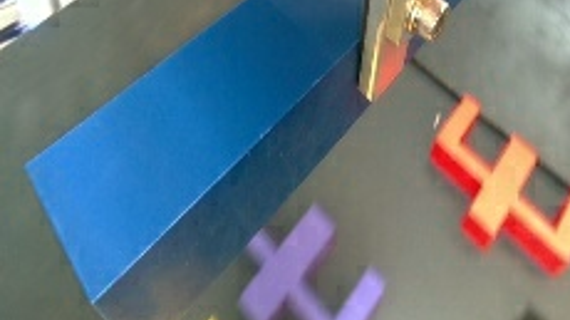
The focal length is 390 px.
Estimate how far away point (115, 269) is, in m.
0.098
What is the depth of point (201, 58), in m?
0.136
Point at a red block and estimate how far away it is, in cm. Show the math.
Position in the image: (499, 202)
Edges: (471, 236), (537, 156)
Size in the image = √((537 − 471)² + (236 − 156)²) = 104 px
Physical size ≈ 10.5 cm
Distance from the camera = focal length × physical size ÷ size in the image = 390 × 10.5 ÷ 104 = 39.4 cm
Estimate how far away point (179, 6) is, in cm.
39.0
